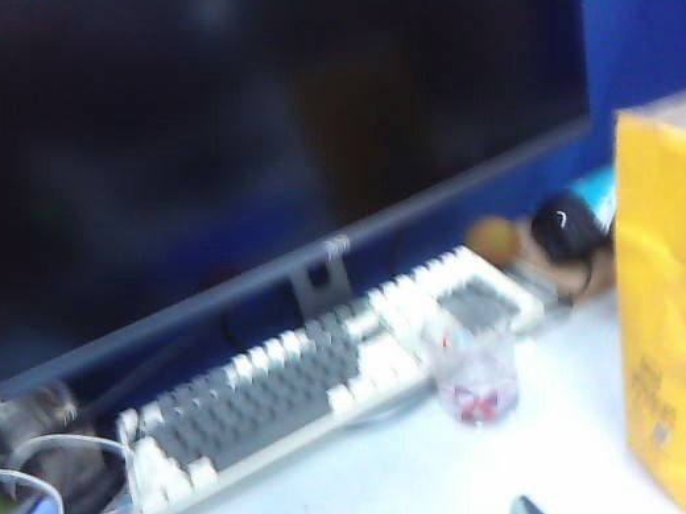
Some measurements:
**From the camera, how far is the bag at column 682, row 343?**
35.6 cm.

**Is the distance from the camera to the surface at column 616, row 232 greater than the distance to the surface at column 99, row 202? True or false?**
False.

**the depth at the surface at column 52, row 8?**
40.2 cm.

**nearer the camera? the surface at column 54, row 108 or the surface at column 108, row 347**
The surface at column 54, row 108.

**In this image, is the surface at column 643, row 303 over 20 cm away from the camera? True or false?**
True.

